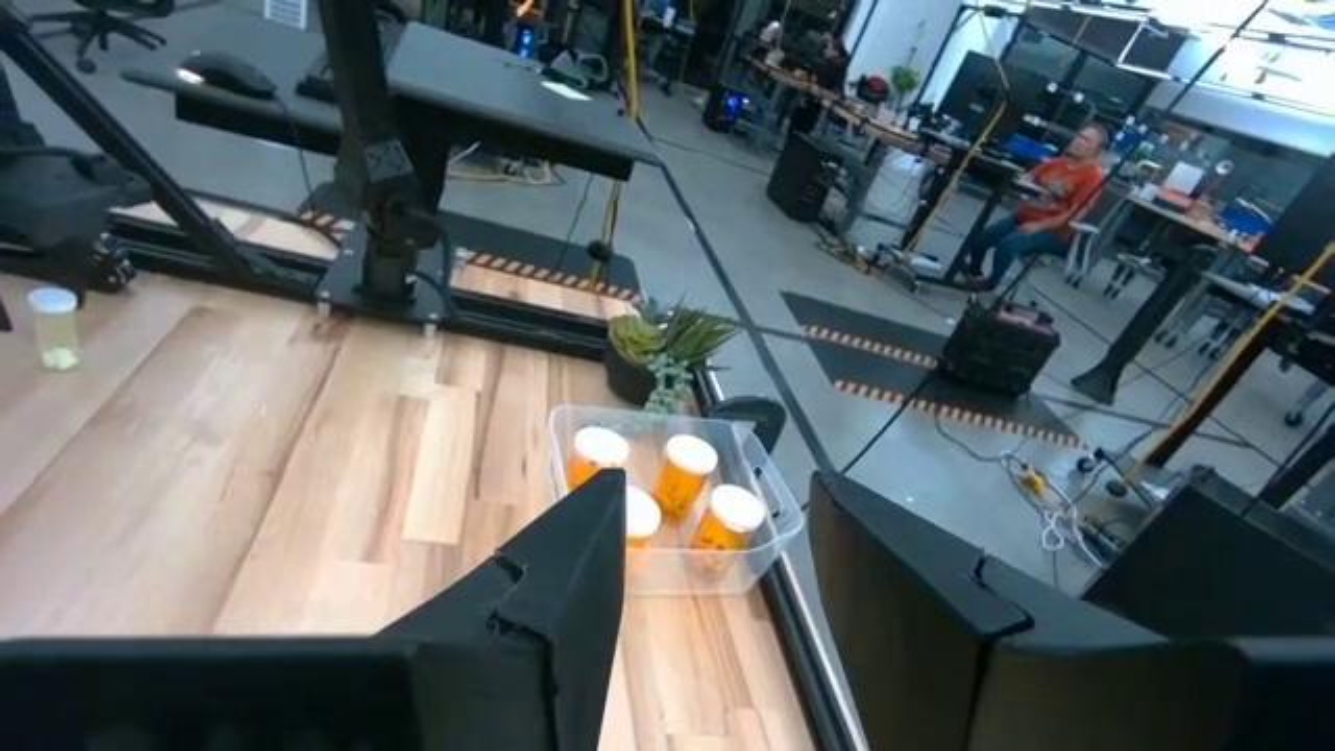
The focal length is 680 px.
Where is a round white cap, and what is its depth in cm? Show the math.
Position in the image: (599, 445)
Edge pixels: (574, 437), (625, 454)
Size in pixels = √((625 - 574)² + (454 - 437)²) = 54 px
Real size ≈ 4.4 cm
Depth = focal length · real size / size in pixels = 680 · 4.4 / 54 = 55.4 cm
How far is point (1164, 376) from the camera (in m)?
4.902
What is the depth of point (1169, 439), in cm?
296.1
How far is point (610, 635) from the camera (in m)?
0.089
